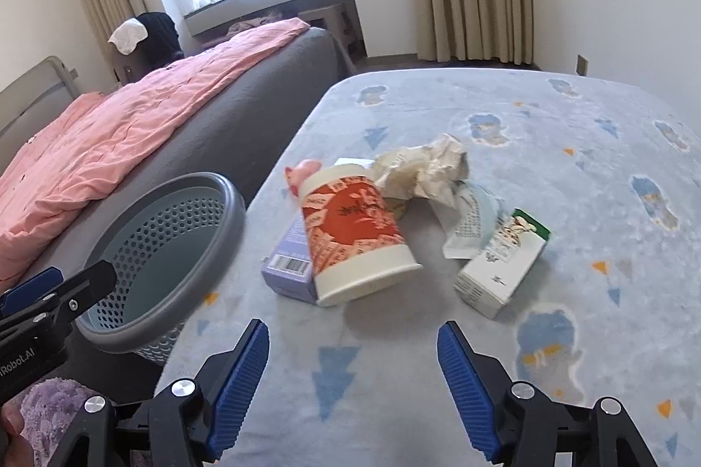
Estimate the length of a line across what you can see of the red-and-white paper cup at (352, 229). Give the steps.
Real size ≈ 5.6 cm
Endpoints: (308, 244), (393, 216)
Size in the image = √((393 - 308)² + (244 - 216)²) = 89 px
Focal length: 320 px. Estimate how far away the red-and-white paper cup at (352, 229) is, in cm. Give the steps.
Distance from the camera = focal length × real size / size in the image = 320 × 5.6 / 89 = 20.1 cm
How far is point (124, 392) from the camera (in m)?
0.35
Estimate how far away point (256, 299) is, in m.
0.26
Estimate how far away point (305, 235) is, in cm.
25.6
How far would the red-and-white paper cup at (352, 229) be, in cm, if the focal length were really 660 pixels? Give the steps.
Distance from the camera = focal length × real size / size in the image = 660 × 5.6 / 89 = 41.5 cm
